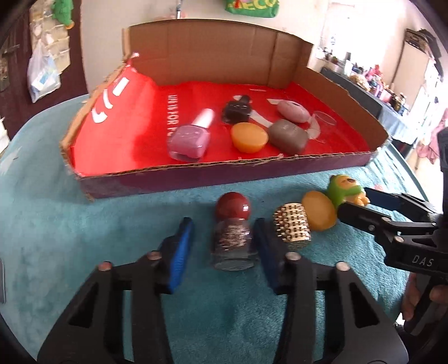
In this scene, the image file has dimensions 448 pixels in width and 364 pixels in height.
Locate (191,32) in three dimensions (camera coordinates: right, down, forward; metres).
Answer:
(-0.054, -0.256, 0.218)

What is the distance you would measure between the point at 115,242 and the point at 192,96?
9.29 inches

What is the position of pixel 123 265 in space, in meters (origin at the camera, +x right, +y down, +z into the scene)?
(-0.052, 0.045, 0.070)

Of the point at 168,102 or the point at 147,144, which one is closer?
the point at 147,144

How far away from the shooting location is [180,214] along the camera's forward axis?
0.13 m

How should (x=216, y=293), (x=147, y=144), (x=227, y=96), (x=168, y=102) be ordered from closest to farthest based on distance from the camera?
(x=216, y=293)
(x=147, y=144)
(x=168, y=102)
(x=227, y=96)

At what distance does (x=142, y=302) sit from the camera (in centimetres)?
4.7

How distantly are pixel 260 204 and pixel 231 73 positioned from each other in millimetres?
282

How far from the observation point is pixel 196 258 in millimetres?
108

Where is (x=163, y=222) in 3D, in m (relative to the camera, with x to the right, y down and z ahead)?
(-0.044, 0.033, 0.121)

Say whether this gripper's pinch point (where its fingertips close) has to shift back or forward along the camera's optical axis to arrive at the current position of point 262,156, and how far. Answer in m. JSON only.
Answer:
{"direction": "forward", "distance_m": 0.046}

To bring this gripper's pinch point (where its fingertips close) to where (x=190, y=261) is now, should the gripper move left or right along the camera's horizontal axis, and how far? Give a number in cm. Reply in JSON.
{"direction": "left", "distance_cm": 2.2}

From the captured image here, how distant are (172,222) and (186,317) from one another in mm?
70

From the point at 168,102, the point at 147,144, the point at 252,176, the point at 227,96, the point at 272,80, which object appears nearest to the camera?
the point at 252,176

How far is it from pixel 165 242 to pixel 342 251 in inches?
5.67

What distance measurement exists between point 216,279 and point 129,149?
0.456 ft

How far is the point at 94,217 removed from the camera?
0.368 feet

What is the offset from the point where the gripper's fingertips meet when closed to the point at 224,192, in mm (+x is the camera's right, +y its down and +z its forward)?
(2, -23, 16)

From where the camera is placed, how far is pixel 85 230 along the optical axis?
0.337ft

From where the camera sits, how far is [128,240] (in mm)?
107

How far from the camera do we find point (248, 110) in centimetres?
19.6

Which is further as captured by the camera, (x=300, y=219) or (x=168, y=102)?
(x=168, y=102)

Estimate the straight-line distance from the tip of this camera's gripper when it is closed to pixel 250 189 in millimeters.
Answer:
41

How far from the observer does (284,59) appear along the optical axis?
28.8cm

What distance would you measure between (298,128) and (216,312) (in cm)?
20.6

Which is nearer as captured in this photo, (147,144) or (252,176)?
(252,176)

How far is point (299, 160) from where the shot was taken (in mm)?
128
